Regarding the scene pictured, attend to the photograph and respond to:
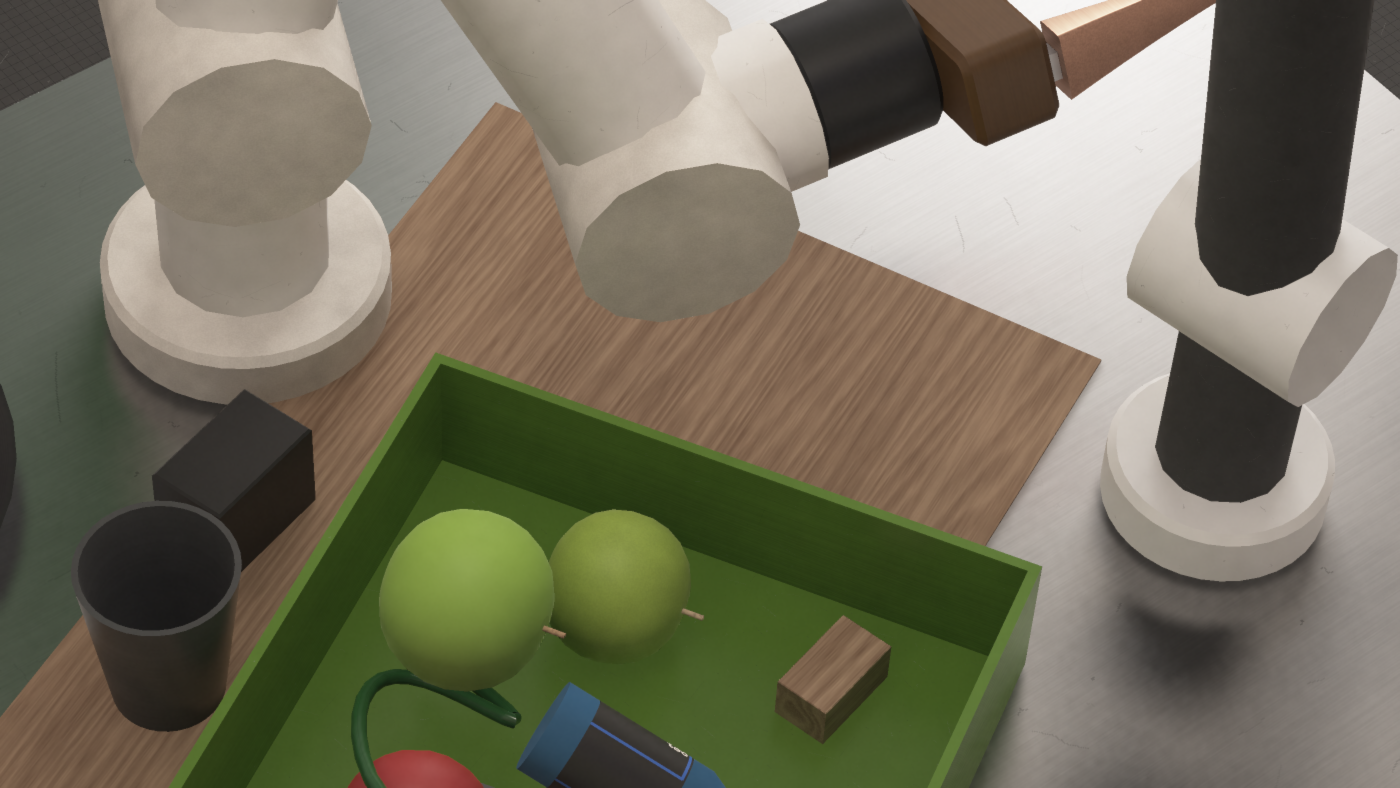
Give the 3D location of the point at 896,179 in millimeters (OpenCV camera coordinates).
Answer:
(100, -110, 2037)

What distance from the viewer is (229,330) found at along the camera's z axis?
6.254 ft

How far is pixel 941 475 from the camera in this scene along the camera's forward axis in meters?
1.912

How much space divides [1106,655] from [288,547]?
1.265 feet

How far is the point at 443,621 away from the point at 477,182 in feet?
1.214

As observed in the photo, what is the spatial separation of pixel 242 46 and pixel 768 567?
0.346 metres

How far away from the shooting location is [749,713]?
181.6 cm

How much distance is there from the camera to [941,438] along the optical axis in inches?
75.86

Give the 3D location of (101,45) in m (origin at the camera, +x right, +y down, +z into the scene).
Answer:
(-0.469, -0.273, 3.122)

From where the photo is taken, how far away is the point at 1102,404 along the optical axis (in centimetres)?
194.7

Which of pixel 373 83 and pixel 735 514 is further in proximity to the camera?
pixel 373 83

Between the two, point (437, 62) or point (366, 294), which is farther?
point (437, 62)

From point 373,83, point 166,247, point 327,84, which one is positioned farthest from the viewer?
point 373,83

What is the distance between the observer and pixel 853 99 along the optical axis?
1.865 m

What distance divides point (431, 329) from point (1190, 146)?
0.410 m

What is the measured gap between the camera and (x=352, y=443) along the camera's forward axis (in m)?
1.910

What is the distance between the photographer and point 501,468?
1.888 m
